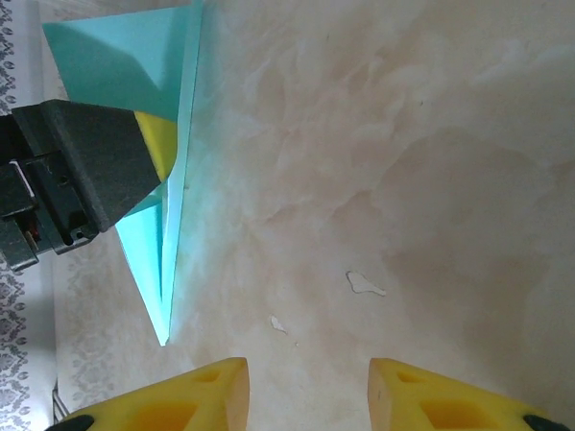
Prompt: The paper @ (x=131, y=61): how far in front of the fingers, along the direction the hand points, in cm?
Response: approximately 17.7 centimetres

